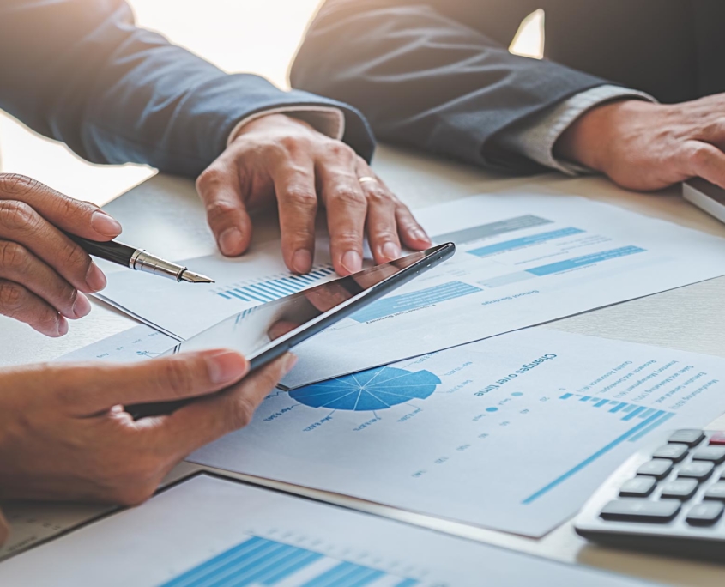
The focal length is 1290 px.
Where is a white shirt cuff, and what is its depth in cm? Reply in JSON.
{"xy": [558, 121], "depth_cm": 100.6}
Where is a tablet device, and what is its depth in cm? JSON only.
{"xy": [301, 315], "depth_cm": 62.0}
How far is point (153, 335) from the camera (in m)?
0.726
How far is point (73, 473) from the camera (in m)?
0.570
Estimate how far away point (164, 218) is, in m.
0.928
